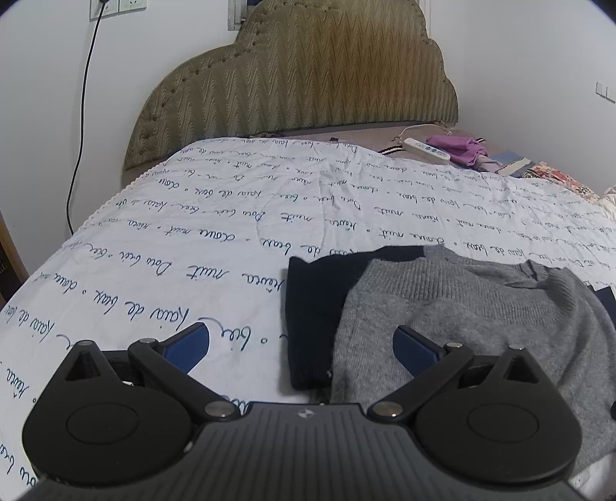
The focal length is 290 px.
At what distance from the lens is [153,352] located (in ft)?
0.271

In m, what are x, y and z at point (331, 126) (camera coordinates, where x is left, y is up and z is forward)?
(-0.114, 0.546, 1.109)

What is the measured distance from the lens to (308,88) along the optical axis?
3.085 feet

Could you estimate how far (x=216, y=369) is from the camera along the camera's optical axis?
7.98 inches

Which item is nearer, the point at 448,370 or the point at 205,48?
the point at 448,370

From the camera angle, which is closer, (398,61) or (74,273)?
(74,273)

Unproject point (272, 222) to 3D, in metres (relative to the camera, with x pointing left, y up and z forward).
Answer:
(0.042, 0.047, 0.378)

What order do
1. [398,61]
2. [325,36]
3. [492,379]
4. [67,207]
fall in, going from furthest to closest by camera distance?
[398,61], [325,36], [67,207], [492,379]

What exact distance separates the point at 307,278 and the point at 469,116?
2.252 meters

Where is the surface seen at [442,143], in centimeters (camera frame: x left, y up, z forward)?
(-51.7, 42.9, 92.9)

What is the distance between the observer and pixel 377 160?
2.018ft

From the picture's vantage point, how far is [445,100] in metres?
1.569

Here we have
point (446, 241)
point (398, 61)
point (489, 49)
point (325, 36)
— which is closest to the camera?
point (446, 241)

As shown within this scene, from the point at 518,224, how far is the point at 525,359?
1.680 ft

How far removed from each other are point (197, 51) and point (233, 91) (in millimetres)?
187

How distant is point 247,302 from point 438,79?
187.9 cm

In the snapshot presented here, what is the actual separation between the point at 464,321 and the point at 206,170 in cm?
50.0

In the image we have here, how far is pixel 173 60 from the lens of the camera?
2.091 ft

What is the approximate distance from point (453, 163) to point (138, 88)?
1049mm

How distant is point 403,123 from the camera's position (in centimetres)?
140.0

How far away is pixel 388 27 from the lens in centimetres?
98.3

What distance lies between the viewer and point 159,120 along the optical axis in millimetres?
682

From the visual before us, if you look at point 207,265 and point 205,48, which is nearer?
point 207,265
